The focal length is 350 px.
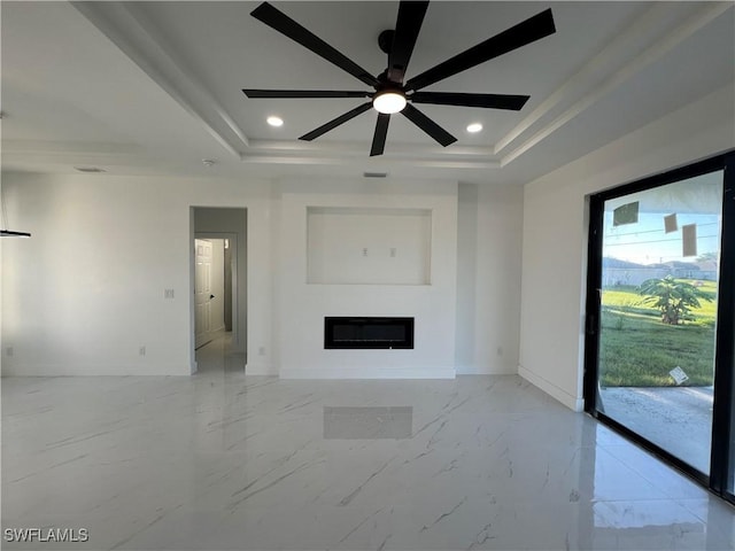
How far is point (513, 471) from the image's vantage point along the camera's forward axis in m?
2.53

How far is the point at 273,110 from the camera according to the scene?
9.61 ft

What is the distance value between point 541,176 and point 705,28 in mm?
2699

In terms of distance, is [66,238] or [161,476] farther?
[66,238]

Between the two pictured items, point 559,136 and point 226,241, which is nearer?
point 559,136

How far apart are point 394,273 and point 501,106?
298 centimetres

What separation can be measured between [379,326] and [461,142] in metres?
2.47

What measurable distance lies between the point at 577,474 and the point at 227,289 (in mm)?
7089

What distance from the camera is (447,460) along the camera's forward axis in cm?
266

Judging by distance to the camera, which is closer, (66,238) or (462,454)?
(462,454)

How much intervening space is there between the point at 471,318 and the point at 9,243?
6.18m

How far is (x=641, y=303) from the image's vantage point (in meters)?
3.01

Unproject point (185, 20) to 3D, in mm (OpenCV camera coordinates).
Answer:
(-980, -1376, 1873)

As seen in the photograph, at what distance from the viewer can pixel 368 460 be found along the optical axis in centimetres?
265

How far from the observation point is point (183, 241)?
15.4 ft

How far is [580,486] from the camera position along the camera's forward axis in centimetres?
238

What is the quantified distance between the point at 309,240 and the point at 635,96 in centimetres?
366

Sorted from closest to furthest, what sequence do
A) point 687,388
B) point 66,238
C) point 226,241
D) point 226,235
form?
point 687,388 → point 66,238 → point 226,235 → point 226,241

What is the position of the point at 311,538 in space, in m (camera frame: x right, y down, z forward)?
(-0.30, 1.44, 1.90)

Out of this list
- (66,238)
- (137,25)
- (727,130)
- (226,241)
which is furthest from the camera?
(226,241)

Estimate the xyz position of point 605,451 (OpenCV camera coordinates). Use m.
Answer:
(1.95, 1.44, 2.84)

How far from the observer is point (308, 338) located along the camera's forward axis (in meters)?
4.60

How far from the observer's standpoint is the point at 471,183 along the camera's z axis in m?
4.72
